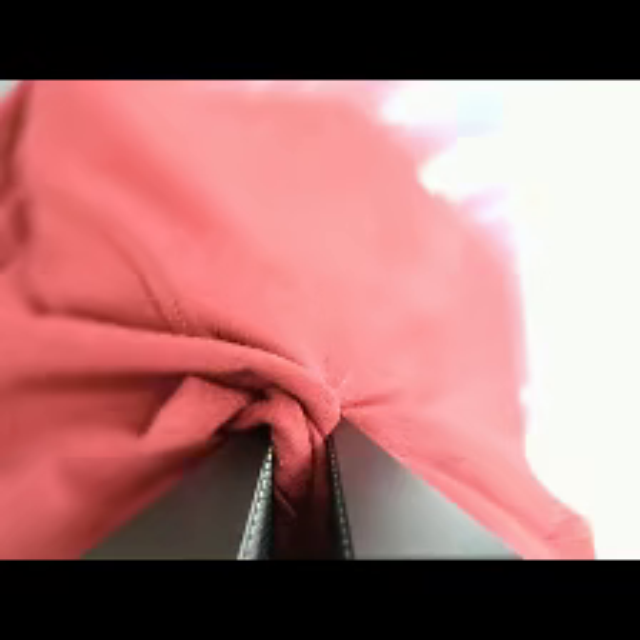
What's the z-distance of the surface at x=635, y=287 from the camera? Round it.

I'd say 0.31 metres.

